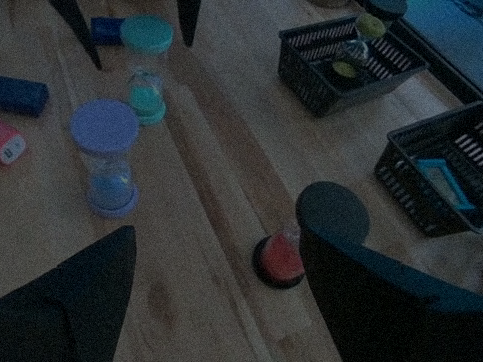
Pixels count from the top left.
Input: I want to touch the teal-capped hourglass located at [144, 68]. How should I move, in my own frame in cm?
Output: 5.7 to the left, then 4.7 up, then 21.9 forward
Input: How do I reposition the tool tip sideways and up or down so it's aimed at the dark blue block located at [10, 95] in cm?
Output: 19.3 to the left, then 2.3 up
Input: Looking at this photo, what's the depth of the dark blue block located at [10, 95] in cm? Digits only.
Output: 31.8
